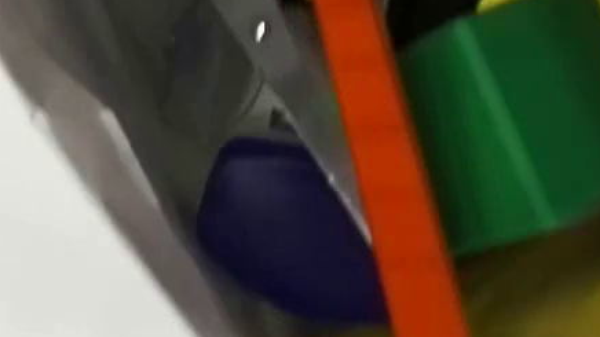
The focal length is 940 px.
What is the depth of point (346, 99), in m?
0.19
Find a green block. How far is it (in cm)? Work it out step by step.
Pixel: (538, 142)
Edge pixels: (481, 13), (565, 225)
Span in pixels = √((565 - 481)² + (225 - 13)²) = 228 px
Actual span ≈ 4.9 cm
Depth = focal length · actual span / span in pixels = 940 · 4.9 / 228 = 20.2 cm
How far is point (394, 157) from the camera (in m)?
0.20
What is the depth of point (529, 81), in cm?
20.5
